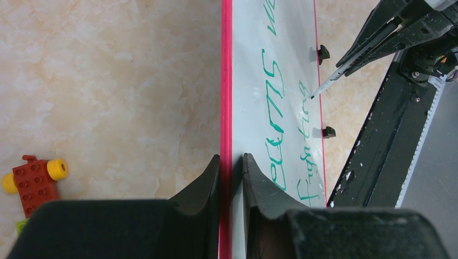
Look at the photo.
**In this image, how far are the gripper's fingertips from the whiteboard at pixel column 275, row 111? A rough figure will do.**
about 0.08 meters

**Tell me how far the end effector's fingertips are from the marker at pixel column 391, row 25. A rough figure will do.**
about 0.21 meters

